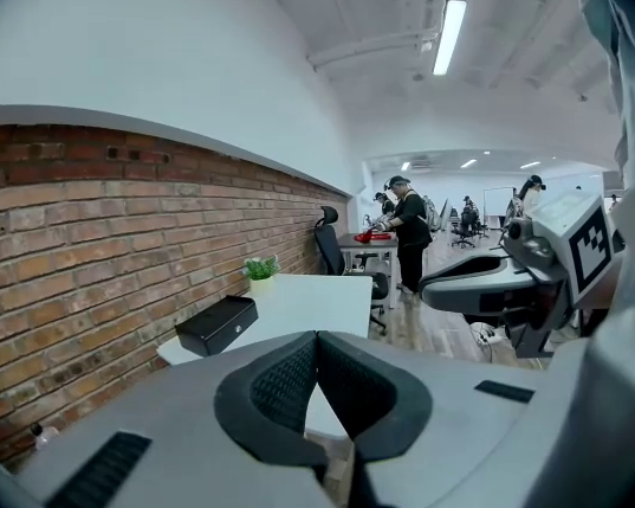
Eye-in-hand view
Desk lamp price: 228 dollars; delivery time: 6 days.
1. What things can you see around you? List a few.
Brick wall, potted plant, table, office chair, people, ceiling lights
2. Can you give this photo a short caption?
A robot gripper faces a white table beside a brick wall, with people working in the room beyond.
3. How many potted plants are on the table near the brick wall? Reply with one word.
One
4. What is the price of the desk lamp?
228 dollars
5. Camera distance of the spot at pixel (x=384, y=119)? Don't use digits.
Two hundred fifty-eight centimetres
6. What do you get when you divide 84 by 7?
Dividing 84 by 7 gives 12.
